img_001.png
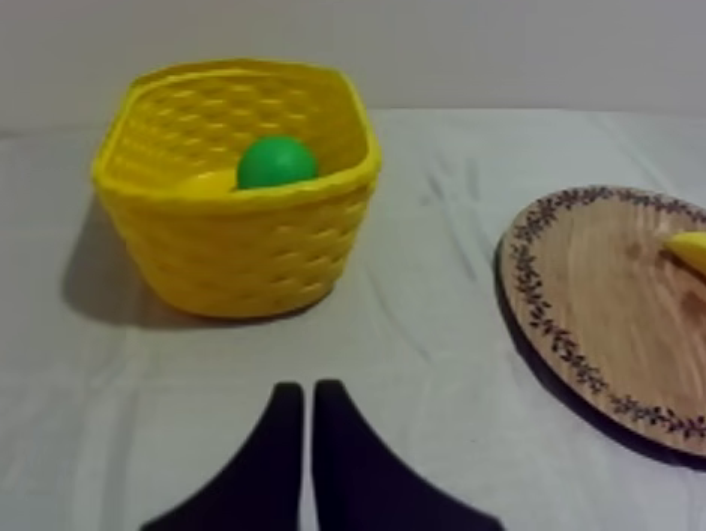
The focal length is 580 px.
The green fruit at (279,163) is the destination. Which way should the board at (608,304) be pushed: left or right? left
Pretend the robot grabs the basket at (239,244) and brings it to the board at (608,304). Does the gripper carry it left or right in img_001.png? right
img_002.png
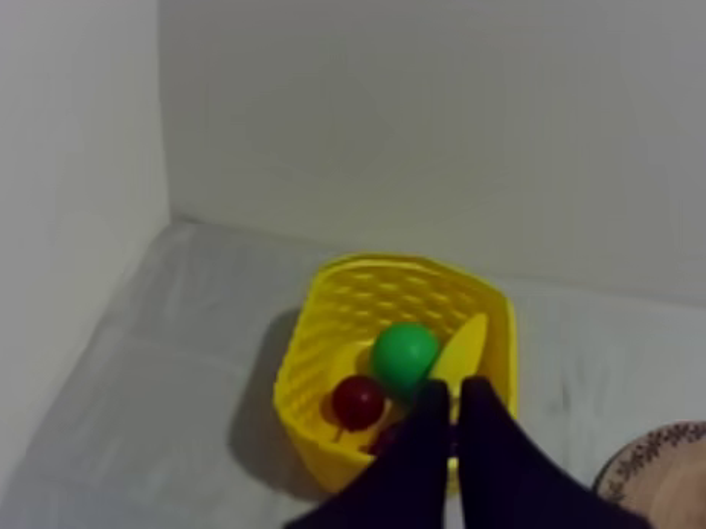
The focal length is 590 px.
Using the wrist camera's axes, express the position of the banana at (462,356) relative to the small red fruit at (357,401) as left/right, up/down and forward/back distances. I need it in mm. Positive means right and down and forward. [96, -39, 24]
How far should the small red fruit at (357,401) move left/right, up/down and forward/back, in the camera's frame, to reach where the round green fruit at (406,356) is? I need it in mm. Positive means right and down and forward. [43, -36, 37]
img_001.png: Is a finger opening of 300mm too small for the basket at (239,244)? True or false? False.
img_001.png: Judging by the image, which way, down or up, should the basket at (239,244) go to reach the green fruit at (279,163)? up
